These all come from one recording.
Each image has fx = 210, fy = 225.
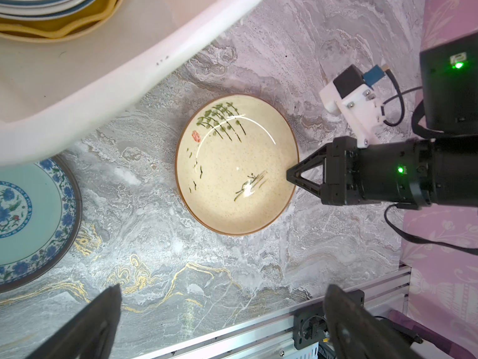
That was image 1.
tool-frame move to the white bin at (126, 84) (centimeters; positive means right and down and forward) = [-4.1, -8.0, +3.9]
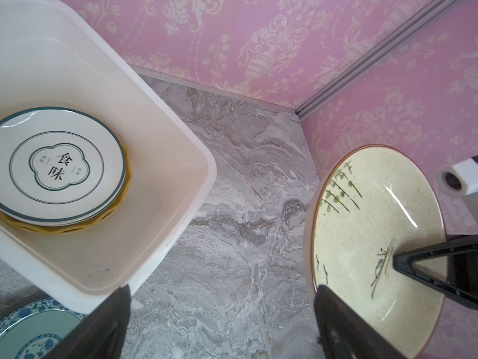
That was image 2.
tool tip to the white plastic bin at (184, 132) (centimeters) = 24.8
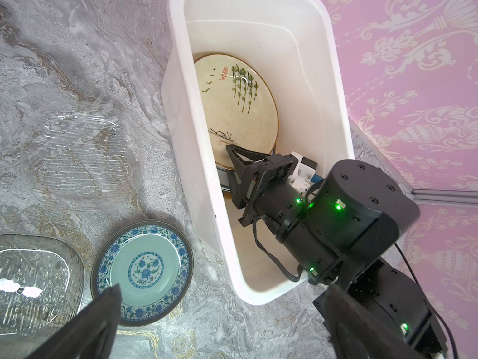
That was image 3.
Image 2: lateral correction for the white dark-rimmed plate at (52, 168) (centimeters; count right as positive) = -25.7
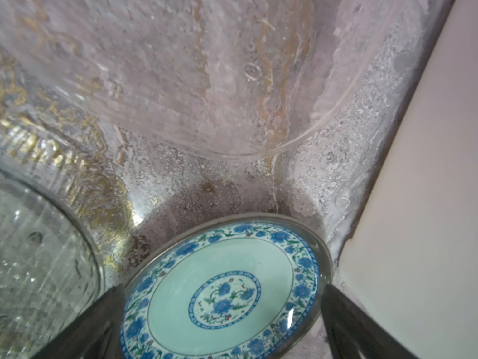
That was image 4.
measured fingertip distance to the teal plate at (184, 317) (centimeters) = 7.0
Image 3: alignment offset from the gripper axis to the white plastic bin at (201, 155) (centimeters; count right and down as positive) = [-1.8, -1.4]
